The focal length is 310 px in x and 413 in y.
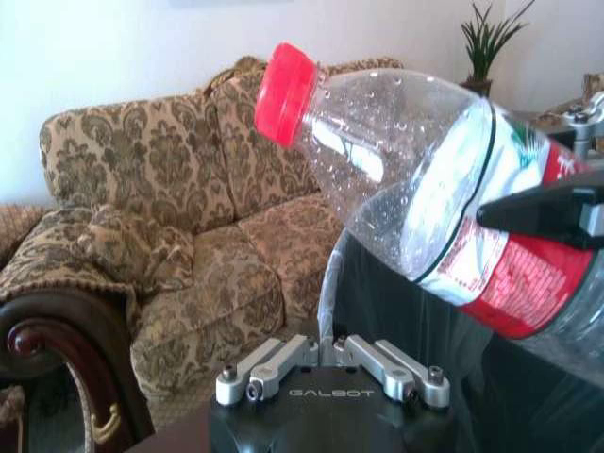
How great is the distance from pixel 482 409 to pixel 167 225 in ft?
4.817

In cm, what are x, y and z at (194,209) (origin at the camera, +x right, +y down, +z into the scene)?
(-55.9, -7.0, 154.2)

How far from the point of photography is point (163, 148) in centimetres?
146.2

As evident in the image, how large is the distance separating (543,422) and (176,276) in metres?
1.128

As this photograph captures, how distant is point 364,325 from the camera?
10.17 inches

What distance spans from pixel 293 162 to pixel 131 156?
822 mm

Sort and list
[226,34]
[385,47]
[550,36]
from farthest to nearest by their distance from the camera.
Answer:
1. [550,36]
2. [385,47]
3. [226,34]

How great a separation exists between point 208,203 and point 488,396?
146.8 centimetres

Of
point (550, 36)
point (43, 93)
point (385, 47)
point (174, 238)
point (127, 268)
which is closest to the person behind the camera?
point (127, 268)

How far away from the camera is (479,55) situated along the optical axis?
2.502m

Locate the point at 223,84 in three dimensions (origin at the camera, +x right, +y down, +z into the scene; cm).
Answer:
(-44.8, -58.4, 165.7)

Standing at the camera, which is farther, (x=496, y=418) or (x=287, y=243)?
(x=287, y=243)

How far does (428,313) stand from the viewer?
290mm

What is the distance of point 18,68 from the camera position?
4.591ft

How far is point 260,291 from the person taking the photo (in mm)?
1142

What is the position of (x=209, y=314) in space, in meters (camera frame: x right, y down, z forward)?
(-0.338, 0.226, 1.067)

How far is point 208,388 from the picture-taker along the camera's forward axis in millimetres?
1112

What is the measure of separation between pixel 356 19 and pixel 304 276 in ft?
5.306

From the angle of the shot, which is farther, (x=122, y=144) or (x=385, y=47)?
(x=385, y=47)

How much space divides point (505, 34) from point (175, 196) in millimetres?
2641

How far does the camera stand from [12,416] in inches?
34.91

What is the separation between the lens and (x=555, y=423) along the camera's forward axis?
255mm

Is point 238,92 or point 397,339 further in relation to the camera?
point 238,92
